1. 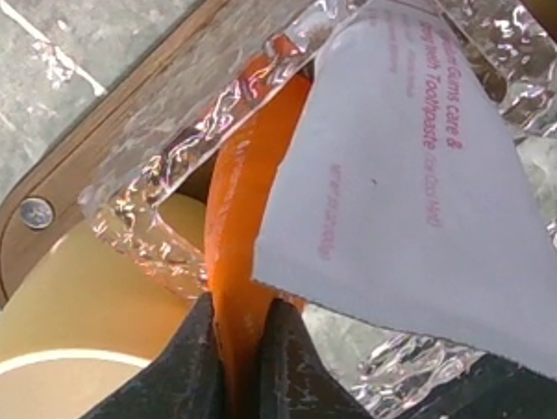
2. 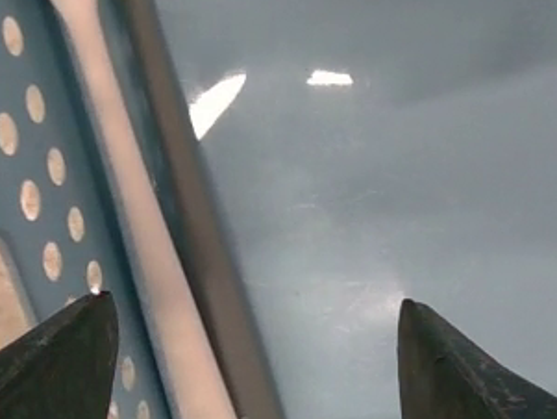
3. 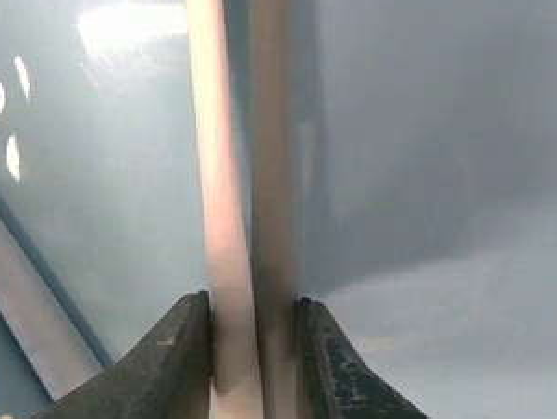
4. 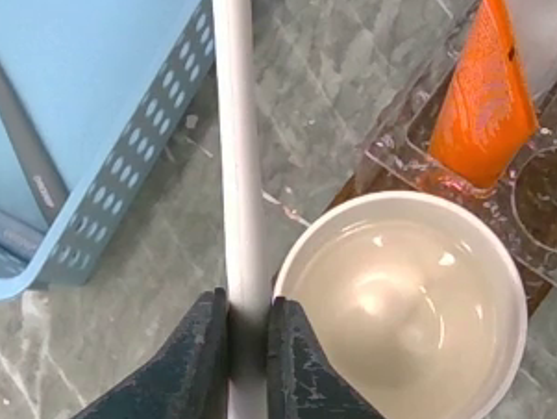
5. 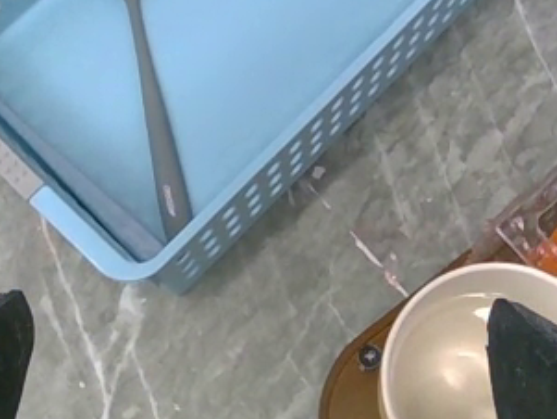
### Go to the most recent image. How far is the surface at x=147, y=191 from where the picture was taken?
Roughly 17.0 inches from the viewpoint.

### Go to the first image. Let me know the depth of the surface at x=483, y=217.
It's 4.6 inches away.

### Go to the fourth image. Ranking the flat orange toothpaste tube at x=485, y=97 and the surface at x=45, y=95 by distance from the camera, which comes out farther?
I think the surface at x=45, y=95.

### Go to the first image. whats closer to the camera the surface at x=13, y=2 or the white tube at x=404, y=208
Going with the white tube at x=404, y=208.

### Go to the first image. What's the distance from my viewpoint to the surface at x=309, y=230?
It's roughly 3.9 inches from the lens.

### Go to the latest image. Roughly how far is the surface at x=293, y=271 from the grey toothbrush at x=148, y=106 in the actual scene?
About 4.8 inches.

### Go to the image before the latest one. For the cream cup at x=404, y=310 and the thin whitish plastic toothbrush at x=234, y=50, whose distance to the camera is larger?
The cream cup is farther.

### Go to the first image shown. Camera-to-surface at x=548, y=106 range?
Approximately 6.5 inches.

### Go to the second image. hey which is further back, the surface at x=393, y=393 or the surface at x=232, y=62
The surface at x=393, y=393 is the more distant one.

